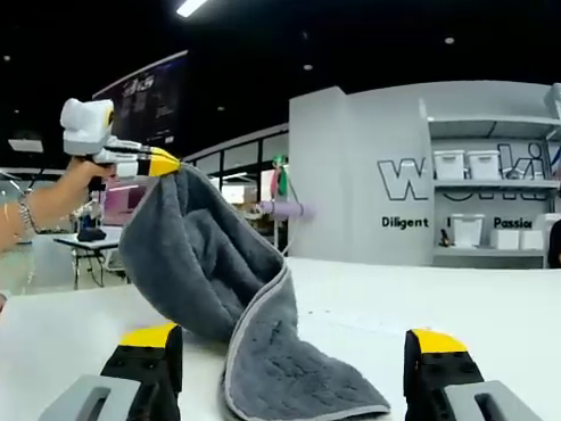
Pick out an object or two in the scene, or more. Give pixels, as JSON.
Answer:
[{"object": "white table", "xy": [547, 336]}]

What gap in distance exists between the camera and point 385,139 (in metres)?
2.460

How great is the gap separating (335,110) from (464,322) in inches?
110.39

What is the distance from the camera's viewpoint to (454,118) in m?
1.541

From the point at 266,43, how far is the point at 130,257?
106.34 inches

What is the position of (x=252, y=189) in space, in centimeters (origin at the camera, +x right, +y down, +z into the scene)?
(-50.4, -37.5, 426.2)

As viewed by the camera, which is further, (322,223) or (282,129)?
(282,129)

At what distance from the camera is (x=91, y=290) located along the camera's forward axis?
458 mm

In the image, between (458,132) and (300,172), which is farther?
(300,172)

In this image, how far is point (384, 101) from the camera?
246.2 cm

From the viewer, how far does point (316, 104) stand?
111.11 inches

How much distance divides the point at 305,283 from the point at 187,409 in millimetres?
539

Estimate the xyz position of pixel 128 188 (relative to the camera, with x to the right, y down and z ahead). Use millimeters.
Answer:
(-572, -90, 773)

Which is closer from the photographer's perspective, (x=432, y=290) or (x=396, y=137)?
(x=432, y=290)

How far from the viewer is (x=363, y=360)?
9.92 inches

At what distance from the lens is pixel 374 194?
251.7cm

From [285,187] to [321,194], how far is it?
45.9 cm

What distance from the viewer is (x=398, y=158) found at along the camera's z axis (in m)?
2.376
